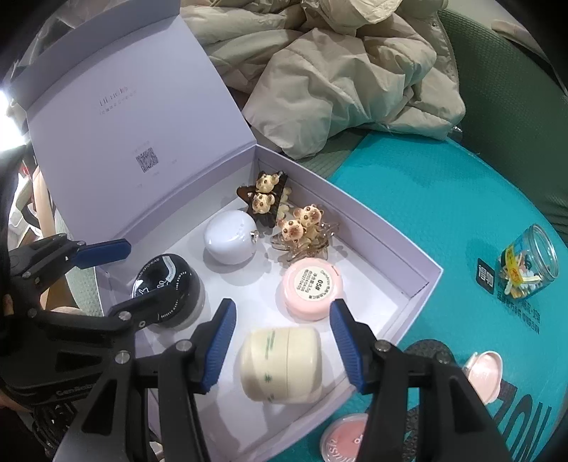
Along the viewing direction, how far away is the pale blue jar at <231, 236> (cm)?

18.0 centimetres

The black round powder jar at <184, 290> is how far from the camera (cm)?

16.2 centimetres

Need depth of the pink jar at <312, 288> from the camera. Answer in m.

0.162 metres

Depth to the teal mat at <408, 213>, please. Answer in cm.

22.7 centimetres

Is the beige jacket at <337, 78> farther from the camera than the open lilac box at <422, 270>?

yep

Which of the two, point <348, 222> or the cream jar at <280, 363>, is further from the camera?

point <348, 222>

